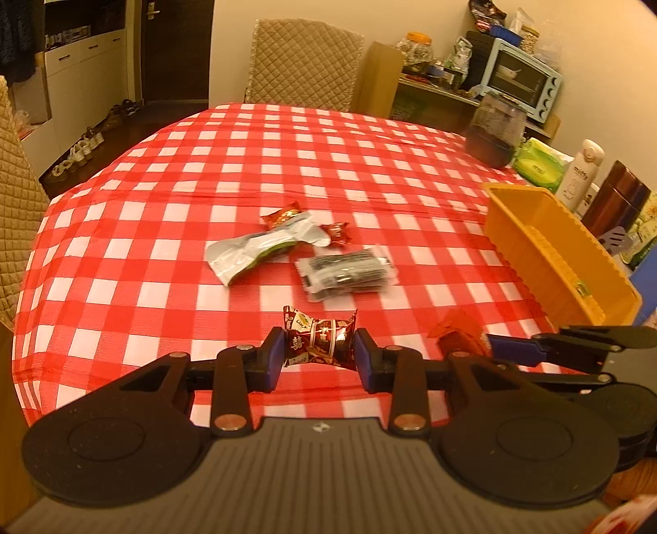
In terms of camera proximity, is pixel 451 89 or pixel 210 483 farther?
pixel 451 89

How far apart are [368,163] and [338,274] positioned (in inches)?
10.70

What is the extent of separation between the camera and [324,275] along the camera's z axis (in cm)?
26.1

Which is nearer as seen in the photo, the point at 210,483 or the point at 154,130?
the point at 210,483

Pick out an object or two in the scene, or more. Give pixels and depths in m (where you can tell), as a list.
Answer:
- dark red candy [319,343]: 0.144 m
- small red candy [337,233]: 0.311 m
- dark jar [495,132]: 0.541 m
- yellow bin [550,251]
- red-and-white checked cloth [164,214]: 0.307 m

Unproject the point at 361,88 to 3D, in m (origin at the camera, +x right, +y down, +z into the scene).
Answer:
(0.190, -0.799, 1.264)

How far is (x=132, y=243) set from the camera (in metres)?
0.27

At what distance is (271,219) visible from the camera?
1.037 ft

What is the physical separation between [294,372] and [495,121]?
632 mm

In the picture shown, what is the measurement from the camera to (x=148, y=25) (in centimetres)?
191.2

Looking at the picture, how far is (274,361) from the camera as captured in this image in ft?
0.36

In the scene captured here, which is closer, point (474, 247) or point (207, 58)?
point (474, 247)

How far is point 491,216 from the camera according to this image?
1.173 feet

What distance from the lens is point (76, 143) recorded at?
64.30 inches

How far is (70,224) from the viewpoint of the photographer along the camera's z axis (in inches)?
10.87

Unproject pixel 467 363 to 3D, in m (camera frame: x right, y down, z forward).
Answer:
(0.047, 0.033, 0.086)

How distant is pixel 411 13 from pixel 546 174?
1.02m

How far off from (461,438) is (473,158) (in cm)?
68.4
